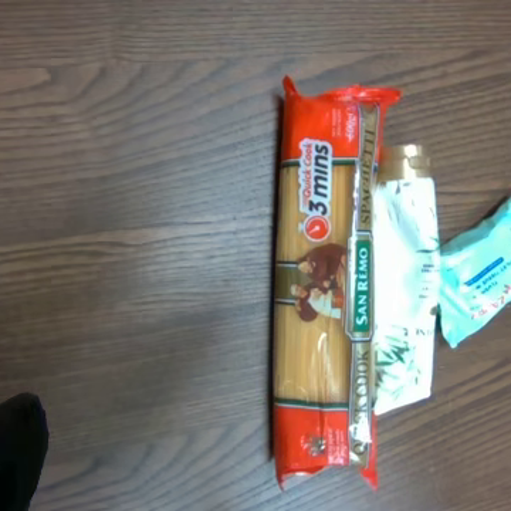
Sideways and up-down adjustment to point the claw at the spaghetti packet at 324,420 in millimetres? Positive means right and up. (33, -184)
How far is the spaghetti packet at 324,420 beyond where the jaws currently end, along the gripper axis in millimetres? 180
